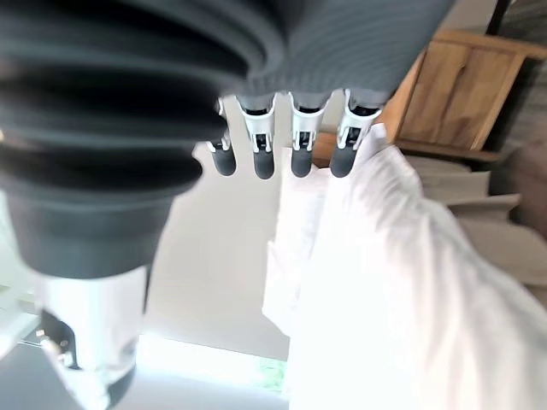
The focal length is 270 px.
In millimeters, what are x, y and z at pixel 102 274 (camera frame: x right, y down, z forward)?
(-37, 13, 64)

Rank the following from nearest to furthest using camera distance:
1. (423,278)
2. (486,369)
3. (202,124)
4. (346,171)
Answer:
(202,124), (346,171), (486,369), (423,278)

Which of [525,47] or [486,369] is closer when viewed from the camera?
[486,369]

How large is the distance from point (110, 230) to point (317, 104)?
102mm

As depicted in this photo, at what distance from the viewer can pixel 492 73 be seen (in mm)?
817

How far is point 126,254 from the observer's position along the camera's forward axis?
64mm

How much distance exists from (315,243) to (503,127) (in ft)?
2.469

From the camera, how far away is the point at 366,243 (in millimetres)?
538

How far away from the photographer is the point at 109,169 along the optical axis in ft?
0.181

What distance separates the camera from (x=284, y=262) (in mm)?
1297

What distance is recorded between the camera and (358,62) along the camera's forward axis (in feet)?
0.233

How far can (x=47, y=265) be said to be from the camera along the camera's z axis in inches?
2.38

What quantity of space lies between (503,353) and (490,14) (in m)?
1.319

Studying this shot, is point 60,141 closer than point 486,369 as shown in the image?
Yes

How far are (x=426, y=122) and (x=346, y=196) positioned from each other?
0.448 meters

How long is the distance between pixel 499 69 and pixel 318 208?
0.697 m

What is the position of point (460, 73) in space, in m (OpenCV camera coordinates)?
(0.616, -0.450, 0.837)

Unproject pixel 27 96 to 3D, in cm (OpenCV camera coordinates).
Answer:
(-4.1, -2.1, 4.7)

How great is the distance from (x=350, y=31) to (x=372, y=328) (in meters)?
0.475

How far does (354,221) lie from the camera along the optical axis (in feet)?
2.145

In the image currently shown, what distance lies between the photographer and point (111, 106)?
5.0 centimetres

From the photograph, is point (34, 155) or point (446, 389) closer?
point (34, 155)

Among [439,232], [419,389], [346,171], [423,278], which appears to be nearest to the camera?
[346,171]
